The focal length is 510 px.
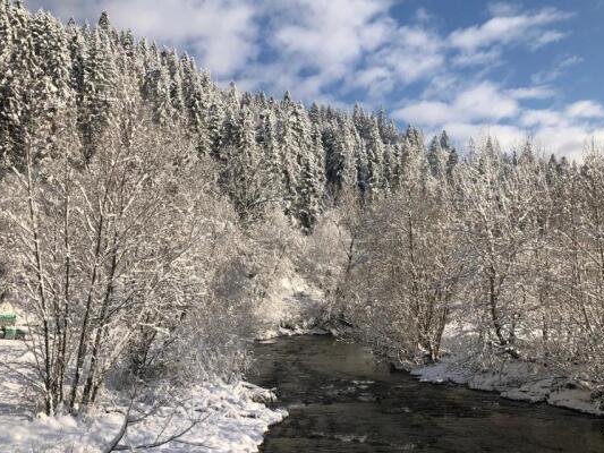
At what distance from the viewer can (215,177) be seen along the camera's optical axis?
30.0 metres

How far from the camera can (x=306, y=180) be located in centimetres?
6889

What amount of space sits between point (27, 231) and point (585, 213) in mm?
18449

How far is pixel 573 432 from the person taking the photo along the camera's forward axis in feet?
50.7

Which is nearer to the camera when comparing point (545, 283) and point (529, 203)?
point (545, 283)

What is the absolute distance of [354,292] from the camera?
119 feet

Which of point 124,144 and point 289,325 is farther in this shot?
point 289,325

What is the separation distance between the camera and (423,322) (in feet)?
92.2

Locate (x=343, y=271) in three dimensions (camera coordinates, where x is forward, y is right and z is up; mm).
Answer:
(45586, 3697, -3968)

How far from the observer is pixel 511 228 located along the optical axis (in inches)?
949

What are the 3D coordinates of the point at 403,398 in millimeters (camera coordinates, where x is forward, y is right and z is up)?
(20423, 4023, -6790)

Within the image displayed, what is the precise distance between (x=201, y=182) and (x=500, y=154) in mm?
17845

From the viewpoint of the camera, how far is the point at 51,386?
10.5m

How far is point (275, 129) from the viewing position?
75468mm

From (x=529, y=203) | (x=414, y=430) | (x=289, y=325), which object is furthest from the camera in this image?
(x=289, y=325)

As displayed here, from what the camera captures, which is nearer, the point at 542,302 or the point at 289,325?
the point at 542,302

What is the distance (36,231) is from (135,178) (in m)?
2.24

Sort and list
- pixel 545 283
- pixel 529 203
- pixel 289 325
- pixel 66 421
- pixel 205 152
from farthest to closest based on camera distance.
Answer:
1. pixel 205 152
2. pixel 289 325
3. pixel 529 203
4. pixel 545 283
5. pixel 66 421

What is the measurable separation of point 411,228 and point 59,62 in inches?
1518

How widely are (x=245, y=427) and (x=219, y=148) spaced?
2059 inches

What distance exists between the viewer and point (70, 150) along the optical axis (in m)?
10.2

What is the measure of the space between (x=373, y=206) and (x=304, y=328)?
12011 mm

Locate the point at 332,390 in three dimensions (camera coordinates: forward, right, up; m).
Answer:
(21.33, 1.26, -6.80)
